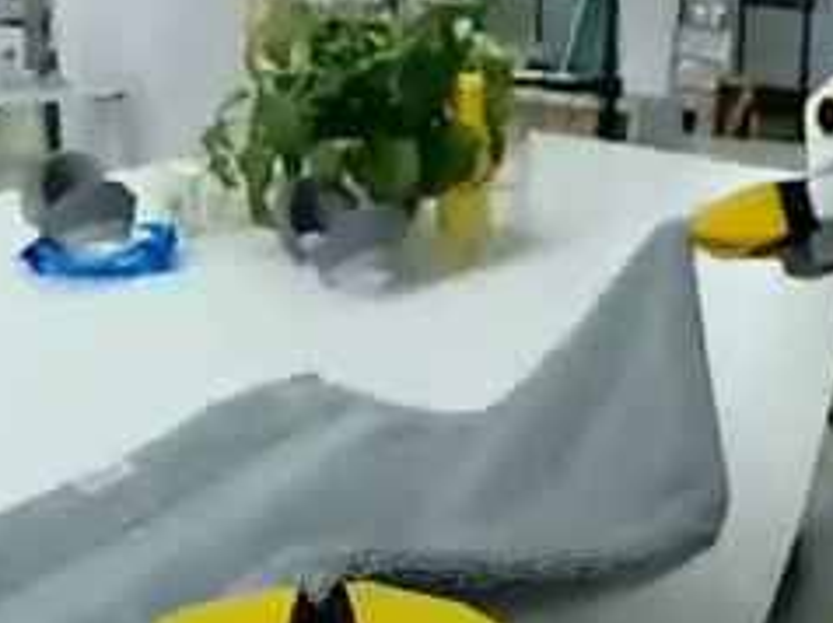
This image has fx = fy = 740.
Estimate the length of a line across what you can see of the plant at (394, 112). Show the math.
Real span ≈ 35.3 cm
Edges: (222, 112), (509, 112)
Apparent span = 509 − 222 = 287 px
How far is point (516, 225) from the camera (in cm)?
99.5
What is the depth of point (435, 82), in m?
0.804
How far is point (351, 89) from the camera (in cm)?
79.8
